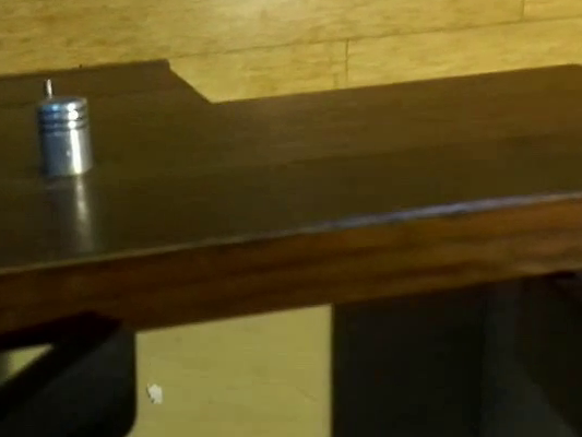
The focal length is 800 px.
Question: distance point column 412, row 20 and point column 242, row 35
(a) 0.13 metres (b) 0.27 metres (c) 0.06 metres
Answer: b

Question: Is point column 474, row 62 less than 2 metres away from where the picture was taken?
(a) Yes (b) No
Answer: a

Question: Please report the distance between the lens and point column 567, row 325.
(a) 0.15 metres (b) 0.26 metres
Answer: a

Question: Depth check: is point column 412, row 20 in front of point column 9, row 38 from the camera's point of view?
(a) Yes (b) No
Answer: b

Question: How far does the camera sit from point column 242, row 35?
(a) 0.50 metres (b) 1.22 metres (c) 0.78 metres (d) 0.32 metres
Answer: b

